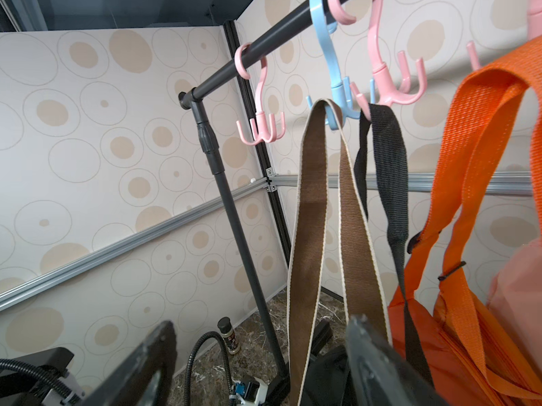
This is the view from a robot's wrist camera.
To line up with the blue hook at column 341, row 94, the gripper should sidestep right.
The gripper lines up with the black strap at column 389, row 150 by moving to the right.
